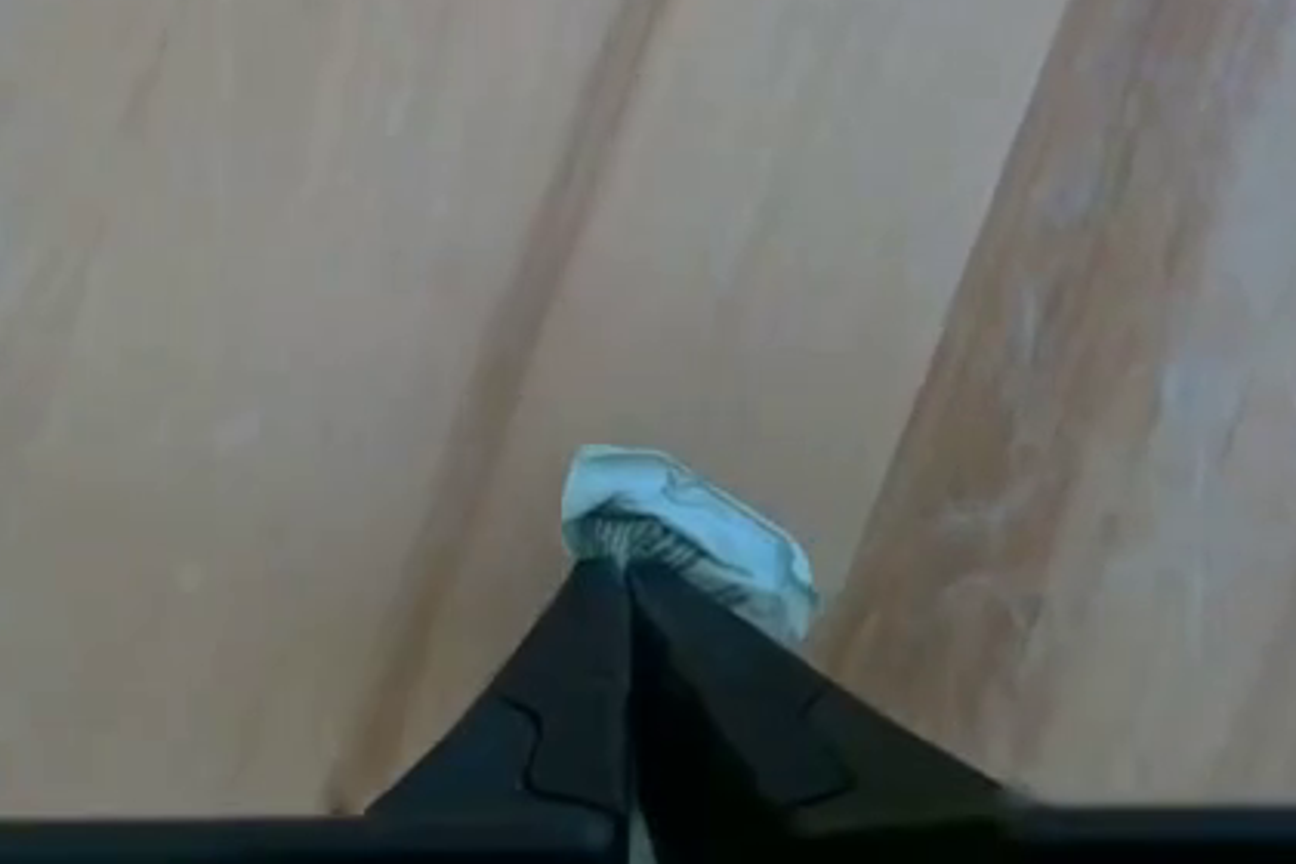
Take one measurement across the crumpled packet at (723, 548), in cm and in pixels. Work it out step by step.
True size ≈ 2.9 cm
Opposite edges: (562, 487), (813, 583)
Apparent size = √((813 - 562)² + (583 - 487)²) = 269 px
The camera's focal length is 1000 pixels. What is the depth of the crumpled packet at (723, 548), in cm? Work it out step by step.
Distance from the camera = focal length × true size / apparent size = 1000 × 2.9 / 269 = 10.8 cm
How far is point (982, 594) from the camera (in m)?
0.111
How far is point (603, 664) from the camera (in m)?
0.079
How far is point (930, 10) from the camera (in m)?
0.110
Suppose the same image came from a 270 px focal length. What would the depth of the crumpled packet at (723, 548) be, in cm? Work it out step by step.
Distance from the camera = focal length × true size / apparent size = 270 × 2.9 / 269 = 2.9 cm
